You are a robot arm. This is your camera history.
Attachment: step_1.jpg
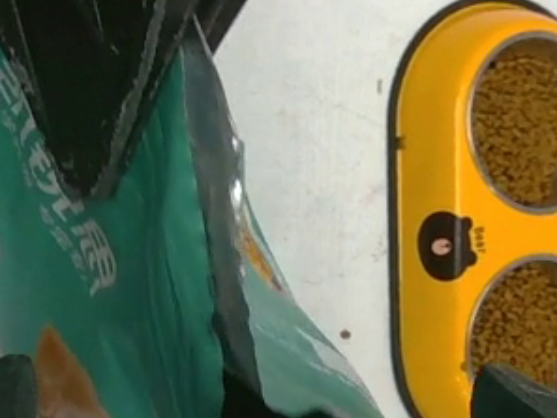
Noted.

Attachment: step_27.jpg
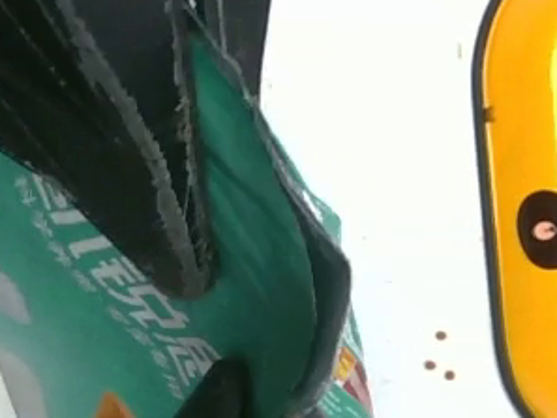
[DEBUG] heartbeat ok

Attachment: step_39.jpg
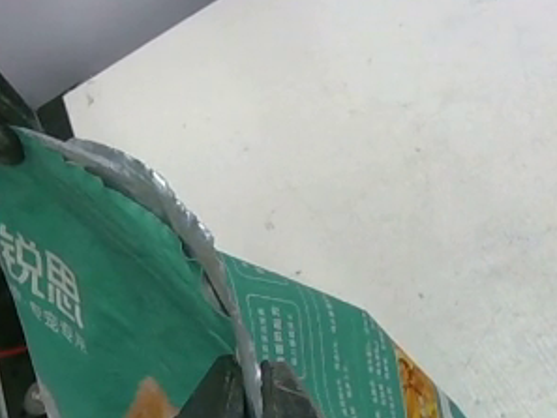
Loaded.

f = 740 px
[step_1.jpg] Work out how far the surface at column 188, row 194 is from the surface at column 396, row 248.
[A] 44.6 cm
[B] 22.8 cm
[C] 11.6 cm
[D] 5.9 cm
A
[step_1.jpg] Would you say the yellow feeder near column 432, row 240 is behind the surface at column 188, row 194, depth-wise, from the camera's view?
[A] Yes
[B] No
A
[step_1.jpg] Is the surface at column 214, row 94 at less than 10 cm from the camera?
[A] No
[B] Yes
A
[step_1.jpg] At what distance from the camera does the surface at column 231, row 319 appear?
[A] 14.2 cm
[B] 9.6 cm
A
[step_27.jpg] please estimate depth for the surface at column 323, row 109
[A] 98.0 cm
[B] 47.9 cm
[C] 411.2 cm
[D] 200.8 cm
B
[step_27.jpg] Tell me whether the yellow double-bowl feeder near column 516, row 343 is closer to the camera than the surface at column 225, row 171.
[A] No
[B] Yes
A
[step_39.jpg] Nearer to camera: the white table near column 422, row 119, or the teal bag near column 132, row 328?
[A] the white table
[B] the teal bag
B
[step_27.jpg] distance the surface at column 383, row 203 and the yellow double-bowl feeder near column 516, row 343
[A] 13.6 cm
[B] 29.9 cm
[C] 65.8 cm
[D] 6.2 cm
A
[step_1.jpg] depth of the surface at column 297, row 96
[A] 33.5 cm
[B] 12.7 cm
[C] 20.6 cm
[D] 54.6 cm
D
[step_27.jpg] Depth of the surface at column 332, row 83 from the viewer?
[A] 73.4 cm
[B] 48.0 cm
B
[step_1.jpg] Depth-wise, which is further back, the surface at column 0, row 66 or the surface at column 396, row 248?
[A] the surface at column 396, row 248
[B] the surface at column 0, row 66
A
